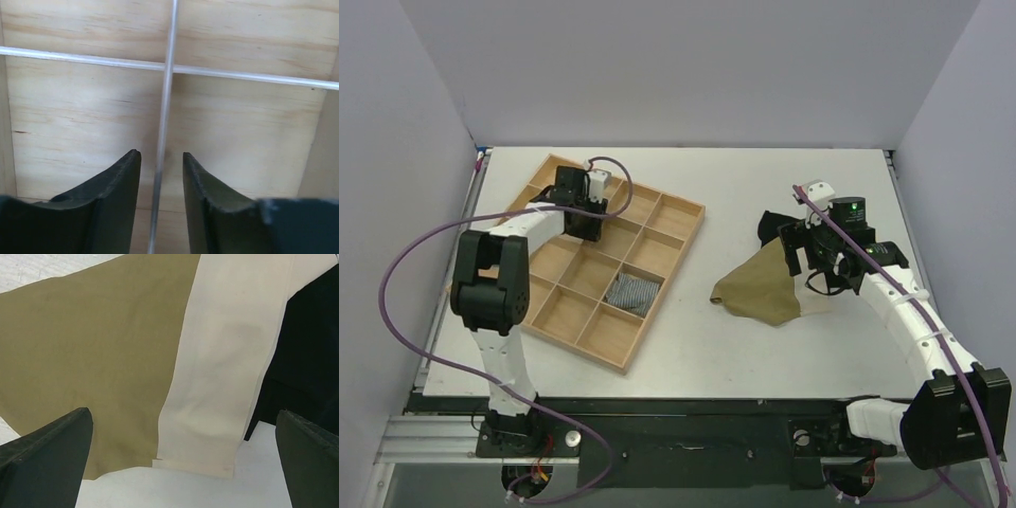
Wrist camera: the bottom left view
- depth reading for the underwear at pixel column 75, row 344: 26.0 cm.
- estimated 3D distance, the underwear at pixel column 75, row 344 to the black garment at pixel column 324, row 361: 20.6 cm.
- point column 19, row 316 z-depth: 26.4 cm.
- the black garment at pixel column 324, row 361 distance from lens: 27.2 cm.
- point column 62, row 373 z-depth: 27.0 cm.
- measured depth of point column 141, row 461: 29.6 cm.
